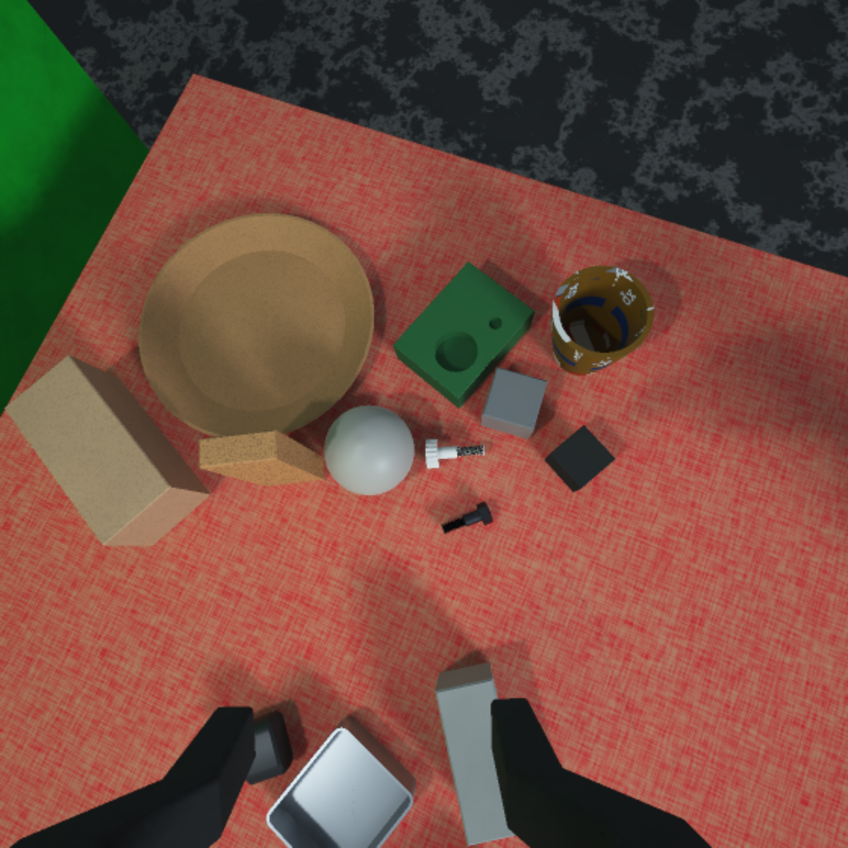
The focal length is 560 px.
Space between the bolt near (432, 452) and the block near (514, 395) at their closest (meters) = 0.013 metres
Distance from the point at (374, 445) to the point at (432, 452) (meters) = 0.048 metres
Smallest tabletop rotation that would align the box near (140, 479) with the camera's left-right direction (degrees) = 48°
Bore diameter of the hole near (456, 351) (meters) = 0.028 metres
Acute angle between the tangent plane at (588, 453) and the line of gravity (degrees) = 90°
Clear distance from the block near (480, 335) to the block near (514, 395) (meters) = 0.006 metres
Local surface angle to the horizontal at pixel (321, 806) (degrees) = 0°
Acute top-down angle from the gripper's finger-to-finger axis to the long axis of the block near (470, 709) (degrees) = 79°
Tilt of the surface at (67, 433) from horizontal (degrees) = 0°
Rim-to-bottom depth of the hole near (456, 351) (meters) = 0.011 metres
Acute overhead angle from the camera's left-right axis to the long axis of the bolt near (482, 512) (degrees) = 21°
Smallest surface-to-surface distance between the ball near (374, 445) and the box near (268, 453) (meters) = 0.009 metres
